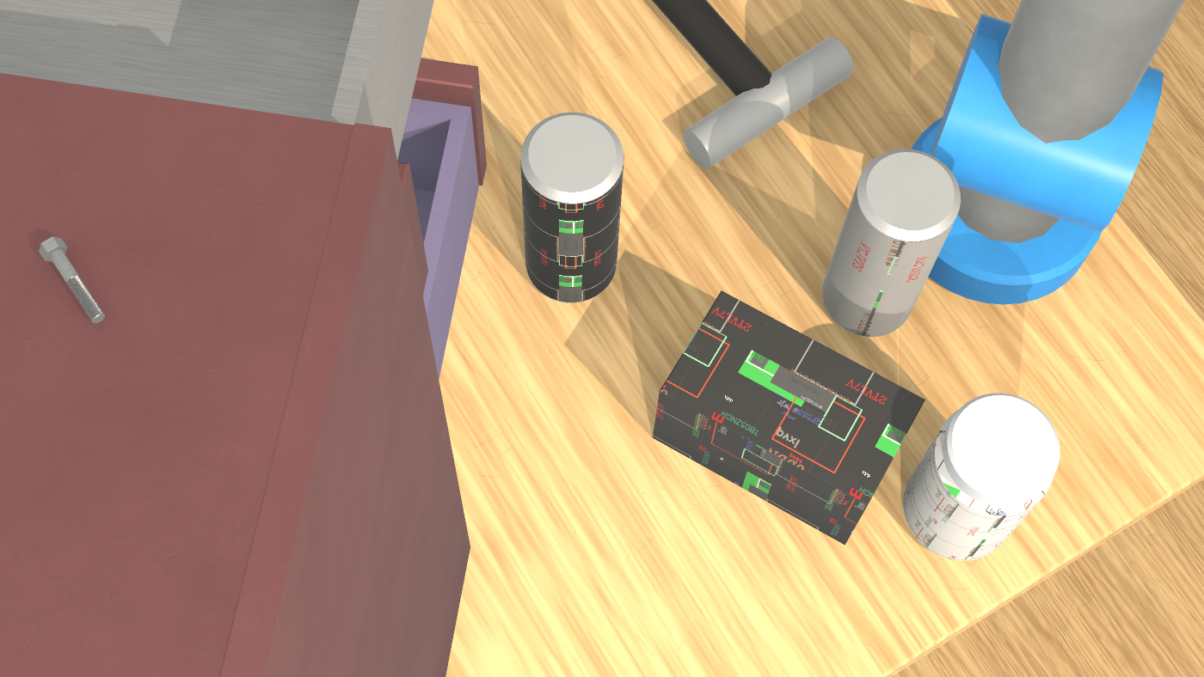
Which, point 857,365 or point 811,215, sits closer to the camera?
point 857,365

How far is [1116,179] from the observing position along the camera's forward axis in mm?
861

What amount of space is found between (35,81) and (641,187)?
541 mm

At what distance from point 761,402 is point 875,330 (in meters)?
0.117

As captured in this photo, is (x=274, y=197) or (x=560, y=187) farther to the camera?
(x=560, y=187)

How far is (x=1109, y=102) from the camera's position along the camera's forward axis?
83.5 centimetres

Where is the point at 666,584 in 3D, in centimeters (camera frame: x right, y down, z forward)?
(3.5, 13.3, 91.6)

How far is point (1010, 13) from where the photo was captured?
72.26 inches

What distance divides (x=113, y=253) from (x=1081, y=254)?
632 mm

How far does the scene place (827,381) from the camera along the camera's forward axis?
882 millimetres

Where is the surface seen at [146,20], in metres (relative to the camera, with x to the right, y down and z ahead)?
(-0.172, -0.120, 0.638)

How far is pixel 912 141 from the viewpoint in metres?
1.024

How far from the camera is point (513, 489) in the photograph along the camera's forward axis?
36.81 inches

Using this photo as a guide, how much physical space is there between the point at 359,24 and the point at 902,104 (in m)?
0.554

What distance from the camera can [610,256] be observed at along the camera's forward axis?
942mm

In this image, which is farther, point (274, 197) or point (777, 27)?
point (777, 27)

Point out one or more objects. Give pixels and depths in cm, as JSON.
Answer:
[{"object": "can", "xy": [889, 240], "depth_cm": 85.9}, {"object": "hammer", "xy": [749, 81], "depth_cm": 101.0}]

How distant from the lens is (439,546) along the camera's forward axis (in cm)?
77.6
